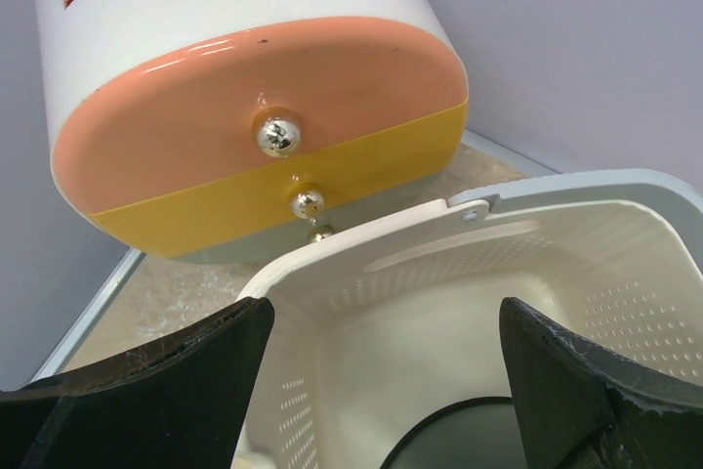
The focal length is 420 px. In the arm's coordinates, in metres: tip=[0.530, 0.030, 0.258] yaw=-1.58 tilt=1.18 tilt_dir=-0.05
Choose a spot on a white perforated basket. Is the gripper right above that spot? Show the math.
White perforated basket: pixel (569, 241)
Going straight down, the gripper lands at: (371, 356)
Offset right in the image ≈ 0.136 m
Offset up in the image ≈ 0.070 m
Image right, in the arm's axes = (cos(yaw), sin(yaw)) = (cos(-1.58), sin(-1.58)) = (-0.009, -1.000)
Image up, in the arm's axes = (-sin(yaw), cos(yaw)) = (1.000, -0.009)
Move = offset right × image right + offset up × image up = 0.136 × (-0.009, -1.000) + 0.070 × (1.000, -0.009) = (0.069, -0.137) m
Goal = tip + move = (0.530, 0.030) + (0.069, -0.137) = (0.599, -0.107) m
Distance to move = √(0.069² + (-0.137)²) = 0.153 m
Lined up (within 0.02 m)? 0.153 ≥ 0.02, so no
